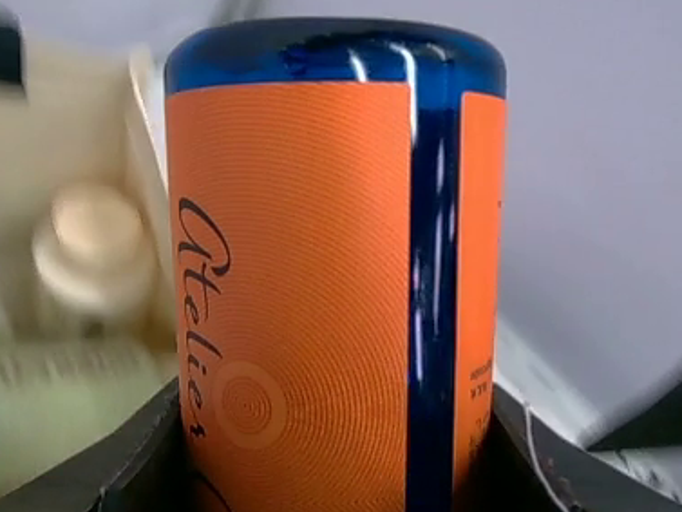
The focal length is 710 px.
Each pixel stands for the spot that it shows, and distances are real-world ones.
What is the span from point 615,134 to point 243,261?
0.562 meters

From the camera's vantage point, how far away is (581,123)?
1.986 ft

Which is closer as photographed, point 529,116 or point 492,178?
point 492,178

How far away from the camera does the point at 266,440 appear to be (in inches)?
3.74

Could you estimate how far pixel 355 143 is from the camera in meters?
0.089

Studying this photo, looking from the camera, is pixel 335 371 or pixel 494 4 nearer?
pixel 335 371

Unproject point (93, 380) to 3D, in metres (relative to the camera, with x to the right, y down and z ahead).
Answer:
(-0.123, 0.062, 0.347)

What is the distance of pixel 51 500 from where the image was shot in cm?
8.3

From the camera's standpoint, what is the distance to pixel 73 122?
0.369m

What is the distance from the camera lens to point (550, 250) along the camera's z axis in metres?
0.683

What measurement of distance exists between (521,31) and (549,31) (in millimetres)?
24

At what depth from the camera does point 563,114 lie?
61.3 centimetres

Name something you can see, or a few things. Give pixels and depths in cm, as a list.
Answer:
- cream round-capped bottle (96, 243): 39.5 cm
- orange bottle (317, 375): 9.2 cm
- sage-green bottle (28, 411): 31.8 cm

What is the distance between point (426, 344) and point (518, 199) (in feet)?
2.010

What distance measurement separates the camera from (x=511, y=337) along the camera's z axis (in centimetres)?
68.6

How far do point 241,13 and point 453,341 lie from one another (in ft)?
2.449

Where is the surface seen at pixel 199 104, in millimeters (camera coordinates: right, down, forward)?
(-19, -20, 96)

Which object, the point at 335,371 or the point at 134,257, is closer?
the point at 335,371
